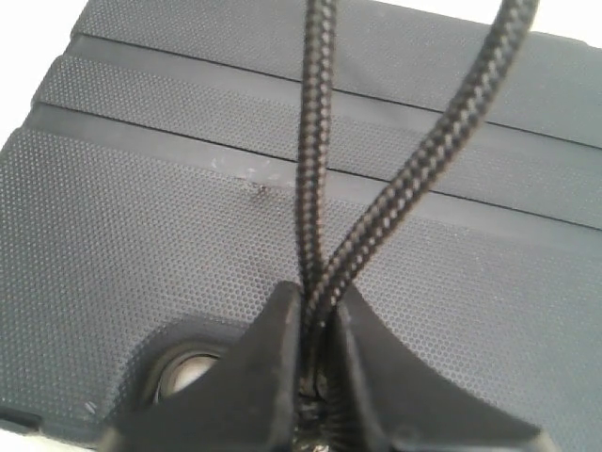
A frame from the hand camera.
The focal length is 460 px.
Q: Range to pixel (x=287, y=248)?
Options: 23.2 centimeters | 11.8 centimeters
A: 23.2 centimeters
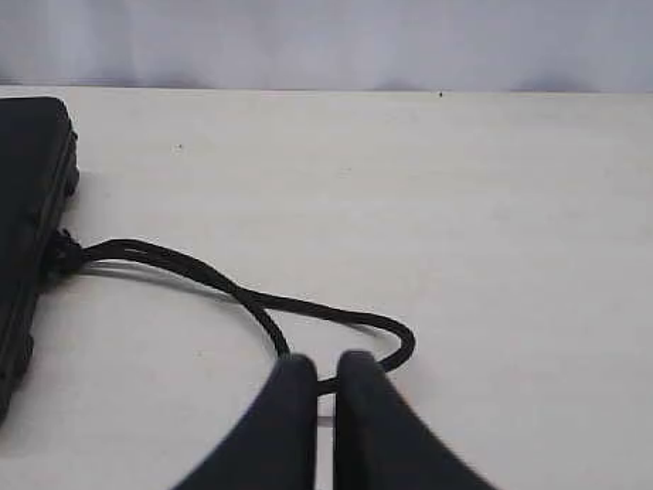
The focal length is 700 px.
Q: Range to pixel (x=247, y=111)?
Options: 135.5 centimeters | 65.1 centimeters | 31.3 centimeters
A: 65.1 centimeters
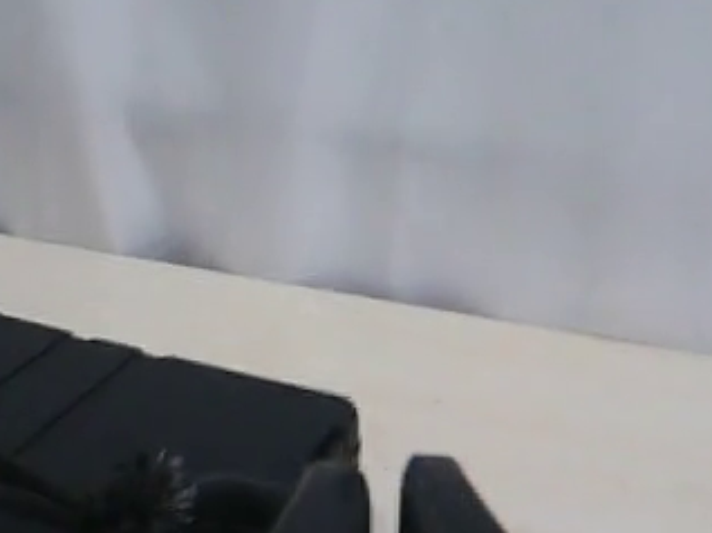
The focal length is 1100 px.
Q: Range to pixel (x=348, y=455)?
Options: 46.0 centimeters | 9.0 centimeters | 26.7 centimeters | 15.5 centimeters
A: 46.0 centimeters
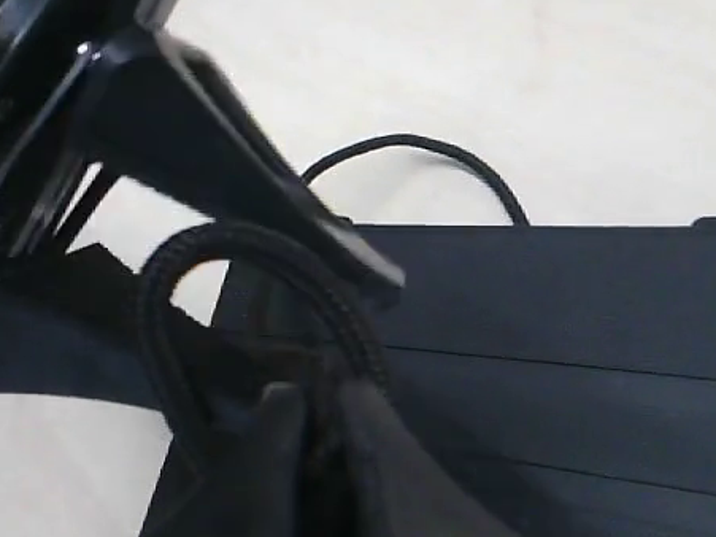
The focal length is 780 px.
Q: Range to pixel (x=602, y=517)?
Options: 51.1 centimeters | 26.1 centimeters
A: 26.1 centimeters
